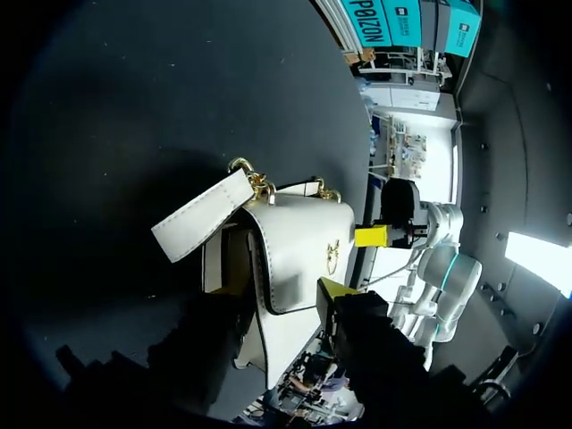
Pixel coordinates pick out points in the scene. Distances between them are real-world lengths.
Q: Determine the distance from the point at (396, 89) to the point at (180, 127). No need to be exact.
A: approx 401 centimetres
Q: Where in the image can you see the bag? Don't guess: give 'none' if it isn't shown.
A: (299, 242)
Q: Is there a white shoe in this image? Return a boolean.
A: False
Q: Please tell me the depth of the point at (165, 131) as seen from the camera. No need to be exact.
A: Depth: 8 centimetres.
